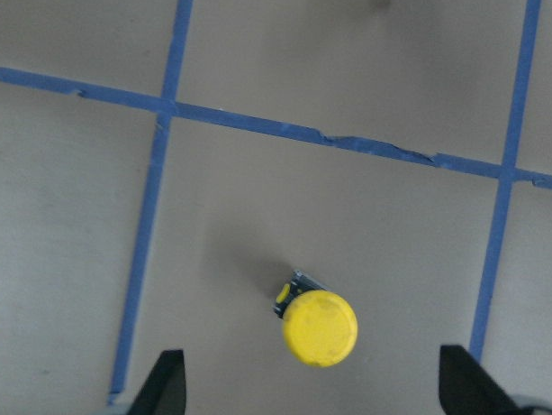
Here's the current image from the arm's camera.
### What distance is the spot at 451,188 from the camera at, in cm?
It's roughly 28.9 centimeters from the lens.

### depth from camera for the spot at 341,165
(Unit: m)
Somewhere near 0.287 meters.

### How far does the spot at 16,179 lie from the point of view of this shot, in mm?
I'd say 283 millimeters.

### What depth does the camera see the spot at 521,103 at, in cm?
The spot at 521,103 sits about 28.8 centimeters away.

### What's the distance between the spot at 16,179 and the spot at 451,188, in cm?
I'd say 29.7 centimeters.

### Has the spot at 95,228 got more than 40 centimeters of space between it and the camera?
No.

